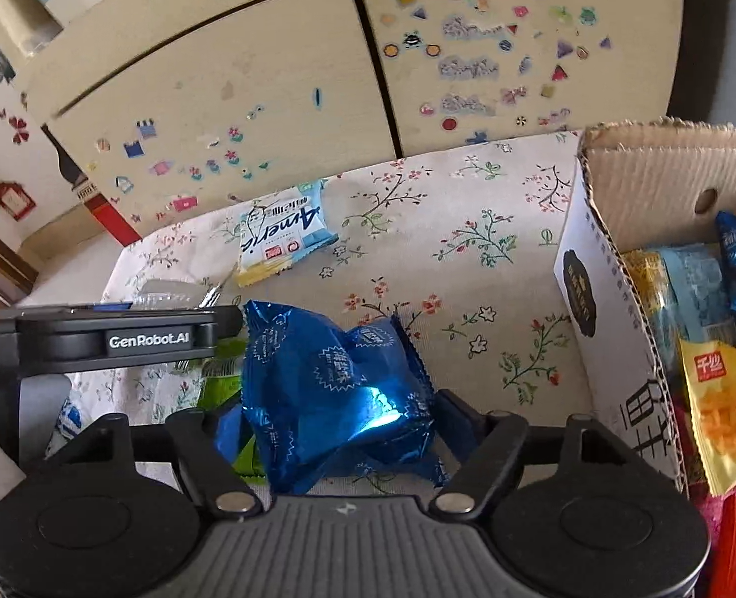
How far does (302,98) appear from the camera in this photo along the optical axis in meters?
0.233

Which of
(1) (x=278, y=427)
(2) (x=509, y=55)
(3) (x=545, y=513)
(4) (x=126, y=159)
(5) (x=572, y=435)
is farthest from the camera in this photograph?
(4) (x=126, y=159)

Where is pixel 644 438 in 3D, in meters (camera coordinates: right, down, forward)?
(0.093, 0.045, 0.092)

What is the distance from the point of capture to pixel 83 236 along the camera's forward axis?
91.4 centimetres

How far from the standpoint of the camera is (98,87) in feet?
0.623

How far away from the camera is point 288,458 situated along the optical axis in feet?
0.336

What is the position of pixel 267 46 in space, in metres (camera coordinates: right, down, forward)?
(-0.063, -0.166, 0.196)

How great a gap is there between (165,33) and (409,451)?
27.6cm

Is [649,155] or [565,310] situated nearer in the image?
[649,155]

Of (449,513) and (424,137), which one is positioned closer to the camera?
(449,513)

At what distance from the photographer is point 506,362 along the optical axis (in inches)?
6.60

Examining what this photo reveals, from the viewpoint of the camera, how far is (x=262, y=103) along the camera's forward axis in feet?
0.760

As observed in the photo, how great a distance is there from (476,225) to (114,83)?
277 millimetres

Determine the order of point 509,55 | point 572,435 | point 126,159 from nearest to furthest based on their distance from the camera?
point 572,435 → point 509,55 → point 126,159

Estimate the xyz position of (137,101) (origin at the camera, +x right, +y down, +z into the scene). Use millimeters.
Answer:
(-168, -150, 209)

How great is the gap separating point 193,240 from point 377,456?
24.9cm

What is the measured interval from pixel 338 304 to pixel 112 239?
97.0 centimetres

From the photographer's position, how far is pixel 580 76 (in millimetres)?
216

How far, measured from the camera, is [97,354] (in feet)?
0.347

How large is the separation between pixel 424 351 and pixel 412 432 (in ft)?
0.231

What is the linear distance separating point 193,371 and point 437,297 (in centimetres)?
15.0

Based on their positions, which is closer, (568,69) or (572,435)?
(572,435)

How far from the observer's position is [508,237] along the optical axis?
21.0 cm
